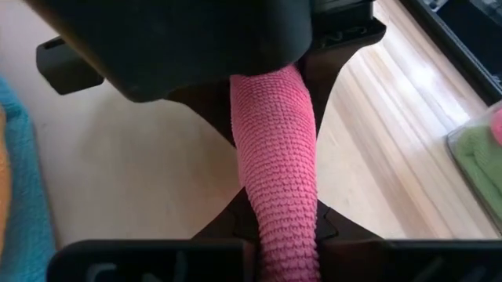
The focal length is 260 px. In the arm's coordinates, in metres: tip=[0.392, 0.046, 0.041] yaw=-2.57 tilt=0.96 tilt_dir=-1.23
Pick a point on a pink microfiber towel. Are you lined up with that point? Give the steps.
Pink microfiber towel: at (274, 149)
Where the gripper would land if it went straight down: (273, 185)
Error right in the image: about -0.013 m
Error up in the image: about -0.002 m
Image right, in the arm's axes = (cos(yaw), sin(yaw)) = (cos(-2.57), sin(-2.57)) = (-0.841, -0.541)
Image up, in the arm's axes = (-sin(yaw), cos(yaw)) = (0.541, -0.841)
Move = error right * image right + error up * image up = -0.013 * (-0.841, -0.541) + (-0.002) * (0.541, -0.841) = (0.010, 0.009) m
Target = tip + move = (0.392, 0.046) + (0.010, 0.009) = (0.402, 0.055) m
Distance to move = sqrt(0.010^2 + 0.009^2) = 0.013 m
Lined up (within 0.02 m)? 0.013 < 0.02, so yes
